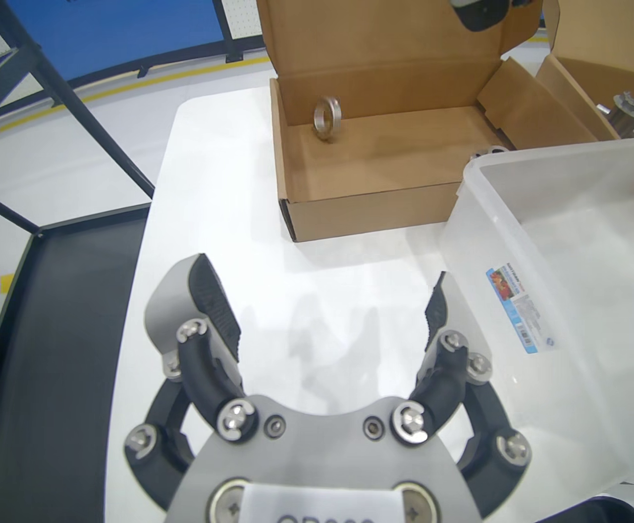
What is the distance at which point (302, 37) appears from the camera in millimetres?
265

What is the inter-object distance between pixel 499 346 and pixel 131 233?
696mm

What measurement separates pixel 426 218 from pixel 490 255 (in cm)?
9.3

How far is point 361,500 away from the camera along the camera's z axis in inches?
1.77

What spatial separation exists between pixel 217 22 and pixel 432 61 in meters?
2.111

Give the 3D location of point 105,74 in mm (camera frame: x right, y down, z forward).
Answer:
(-1722, -1585, 1797)

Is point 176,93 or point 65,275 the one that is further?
point 176,93

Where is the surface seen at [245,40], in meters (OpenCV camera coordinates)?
(-0.497, -1.670, 1.678)

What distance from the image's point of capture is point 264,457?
0.172ft

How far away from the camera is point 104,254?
0.526m

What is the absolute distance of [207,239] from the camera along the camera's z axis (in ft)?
0.871

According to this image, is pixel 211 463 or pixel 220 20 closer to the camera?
pixel 211 463

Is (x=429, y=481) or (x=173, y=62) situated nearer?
(x=429, y=481)

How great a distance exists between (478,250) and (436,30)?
0.298 meters

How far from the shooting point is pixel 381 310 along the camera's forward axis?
21.5cm

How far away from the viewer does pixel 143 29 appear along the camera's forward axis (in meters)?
1.561

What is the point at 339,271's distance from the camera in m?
0.236

